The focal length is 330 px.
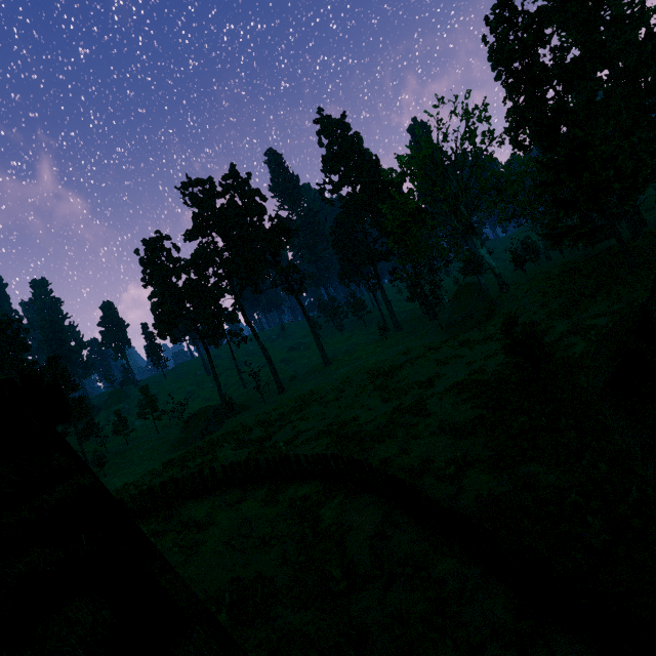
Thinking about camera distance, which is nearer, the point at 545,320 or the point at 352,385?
the point at 545,320

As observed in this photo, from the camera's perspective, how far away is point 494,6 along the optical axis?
28125mm

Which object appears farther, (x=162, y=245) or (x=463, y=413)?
(x=162, y=245)

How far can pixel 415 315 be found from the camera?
68.8 m

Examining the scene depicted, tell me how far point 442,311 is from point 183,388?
60.5 meters

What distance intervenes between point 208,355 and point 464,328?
37428 mm

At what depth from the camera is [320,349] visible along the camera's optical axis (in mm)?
55312

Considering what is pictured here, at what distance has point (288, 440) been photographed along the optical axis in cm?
2227

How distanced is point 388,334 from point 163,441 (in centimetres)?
4089

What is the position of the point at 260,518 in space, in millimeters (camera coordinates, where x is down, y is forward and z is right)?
(7957, 13727, -2810)

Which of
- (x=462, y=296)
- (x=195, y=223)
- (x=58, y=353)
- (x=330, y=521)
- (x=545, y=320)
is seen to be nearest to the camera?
(x=330, y=521)

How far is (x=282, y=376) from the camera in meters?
64.4

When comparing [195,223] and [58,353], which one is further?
[58,353]

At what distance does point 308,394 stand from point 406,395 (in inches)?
669

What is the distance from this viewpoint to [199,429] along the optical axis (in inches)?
1519

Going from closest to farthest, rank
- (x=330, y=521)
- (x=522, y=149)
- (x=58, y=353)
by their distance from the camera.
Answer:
(x=330, y=521) → (x=522, y=149) → (x=58, y=353)

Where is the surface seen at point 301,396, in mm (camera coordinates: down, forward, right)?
(7975, 38375, -3058)

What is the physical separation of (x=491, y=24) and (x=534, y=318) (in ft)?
86.4

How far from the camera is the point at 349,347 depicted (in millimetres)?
62531

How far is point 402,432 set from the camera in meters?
16.0

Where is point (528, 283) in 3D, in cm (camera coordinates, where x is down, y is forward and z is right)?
(-489, 3594, 2196)

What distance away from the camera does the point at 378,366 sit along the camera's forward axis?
3656cm

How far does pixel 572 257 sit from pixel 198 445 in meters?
44.7
